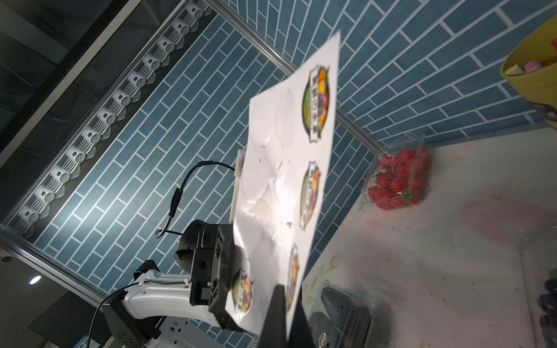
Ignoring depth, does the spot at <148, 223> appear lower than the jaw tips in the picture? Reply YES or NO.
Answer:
NO.
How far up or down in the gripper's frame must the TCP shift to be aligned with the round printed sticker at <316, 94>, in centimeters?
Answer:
Up 8.2 centimeters.
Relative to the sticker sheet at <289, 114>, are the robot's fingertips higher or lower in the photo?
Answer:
Lower.
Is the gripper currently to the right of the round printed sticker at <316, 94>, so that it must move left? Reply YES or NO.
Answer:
NO.
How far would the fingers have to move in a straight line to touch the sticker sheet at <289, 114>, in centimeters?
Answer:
About 8.1 centimeters.
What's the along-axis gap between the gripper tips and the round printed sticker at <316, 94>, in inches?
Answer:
About 0.7 inches.
